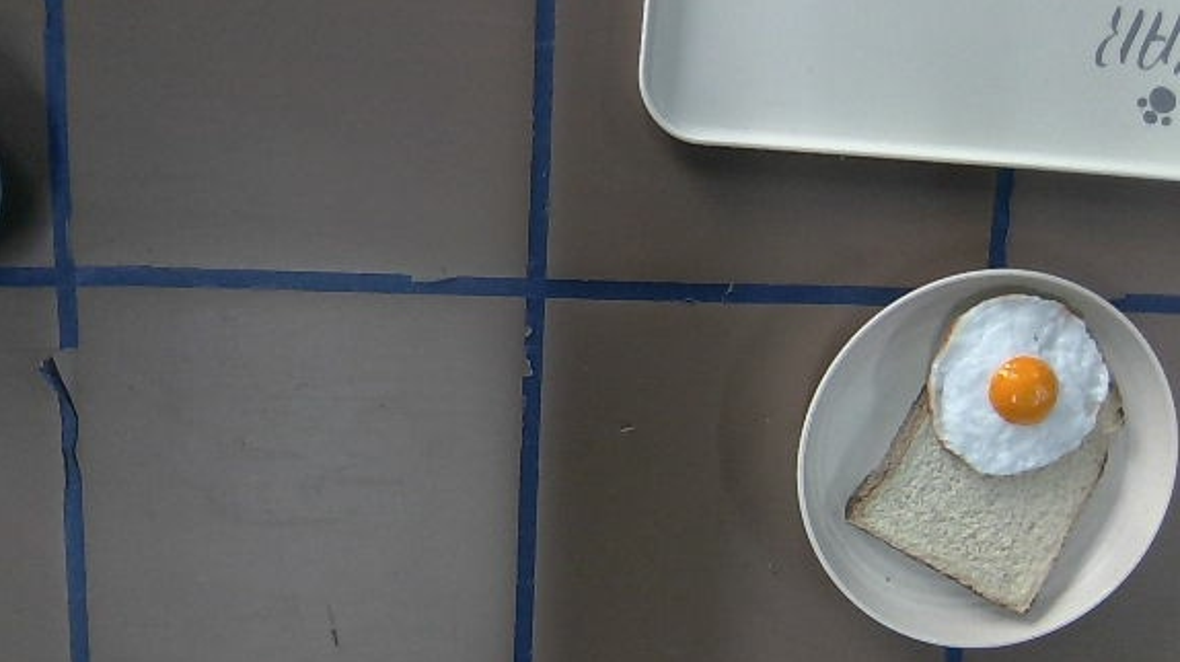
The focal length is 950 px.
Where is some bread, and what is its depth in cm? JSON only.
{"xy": [985, 531], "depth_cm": 49.8}
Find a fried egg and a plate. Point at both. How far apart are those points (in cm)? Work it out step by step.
Fried egg: pixel (1018, 377), depth: about 47.3 cm
Plate: pixel (872, 383), depth: about 50.0 cm
Gap in the image plane: about 6.3 cm
Depth gap = 50.0 - 47.3 = 2.7 cm
Straight-line distance = sqrt(gap in the image plane^2 + depth gap^2) = sqrt(6.3^2 + 2.7^2) = 6.9 cm
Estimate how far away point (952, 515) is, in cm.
49.7
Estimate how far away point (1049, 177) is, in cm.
49.1
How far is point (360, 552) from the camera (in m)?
0.511
